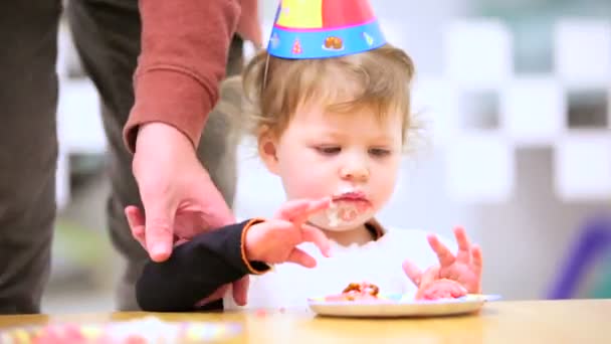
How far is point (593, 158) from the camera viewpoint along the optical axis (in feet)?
15.2

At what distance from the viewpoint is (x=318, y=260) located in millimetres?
2325

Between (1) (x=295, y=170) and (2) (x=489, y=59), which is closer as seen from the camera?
(1) (x=295, y=170)

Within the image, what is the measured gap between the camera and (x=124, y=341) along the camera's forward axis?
1375 millimetres

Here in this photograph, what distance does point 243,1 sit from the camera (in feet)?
8.23

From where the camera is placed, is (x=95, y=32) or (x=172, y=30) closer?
(x=172, y=30)

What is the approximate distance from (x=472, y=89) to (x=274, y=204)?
676mm

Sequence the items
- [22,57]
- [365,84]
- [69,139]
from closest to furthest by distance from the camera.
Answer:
1. [365,84]
2. [22,57]
3. [69,139]

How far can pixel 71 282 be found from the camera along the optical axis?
4.67m

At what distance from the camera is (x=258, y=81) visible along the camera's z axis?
239cm

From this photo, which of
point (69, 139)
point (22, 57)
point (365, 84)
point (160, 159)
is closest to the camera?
point (160, 159)

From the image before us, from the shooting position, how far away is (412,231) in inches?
95.7

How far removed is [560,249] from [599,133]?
0.34 m

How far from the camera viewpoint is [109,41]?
8.86 feet

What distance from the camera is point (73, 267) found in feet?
15.4

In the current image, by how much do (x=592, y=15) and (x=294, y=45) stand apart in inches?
103

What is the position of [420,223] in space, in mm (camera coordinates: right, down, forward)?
(293, 132, 4384)

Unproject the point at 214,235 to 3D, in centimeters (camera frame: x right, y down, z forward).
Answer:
(-10, 7, 189)

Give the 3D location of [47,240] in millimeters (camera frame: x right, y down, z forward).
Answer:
(-428, 114, 2858)

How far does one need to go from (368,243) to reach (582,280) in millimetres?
2573

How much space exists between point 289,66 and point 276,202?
1.96m

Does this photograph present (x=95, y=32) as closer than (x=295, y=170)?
No

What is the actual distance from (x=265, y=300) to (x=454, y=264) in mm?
466
